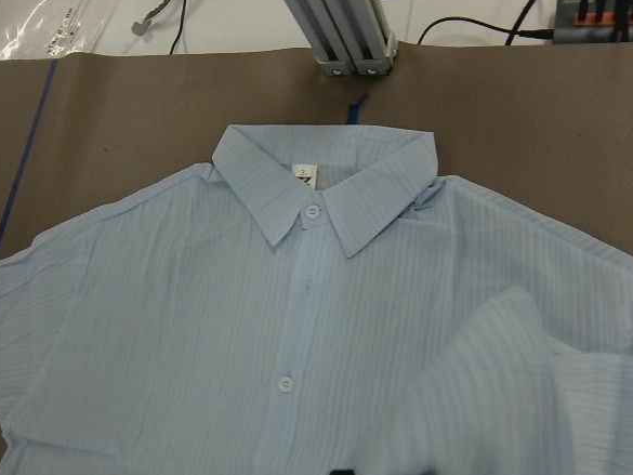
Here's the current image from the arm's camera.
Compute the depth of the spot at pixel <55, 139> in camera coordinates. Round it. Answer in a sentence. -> The camera is separated from the spot at pixel <55, 139> by 58 centimeters.
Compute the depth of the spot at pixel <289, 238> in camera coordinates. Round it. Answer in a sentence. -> The camera is separated from the spot at pixel <289, 238> by 45 centimeters.
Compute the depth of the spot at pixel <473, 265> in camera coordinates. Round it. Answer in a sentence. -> The camera is separated from the spot at pixel <473, 265> by 39 centimeters.
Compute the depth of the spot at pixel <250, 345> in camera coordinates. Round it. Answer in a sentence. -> The camera is separated from the spot at pixel <250, 345> by 43 centimeters.
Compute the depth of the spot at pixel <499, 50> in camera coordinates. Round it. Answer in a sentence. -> The camera is separated from the spot at pixel <499, 50> by 43 centimeters.
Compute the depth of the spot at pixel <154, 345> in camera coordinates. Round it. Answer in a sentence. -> The camera is separated from the spot at pixel <154, 345> by 46 centimeters.
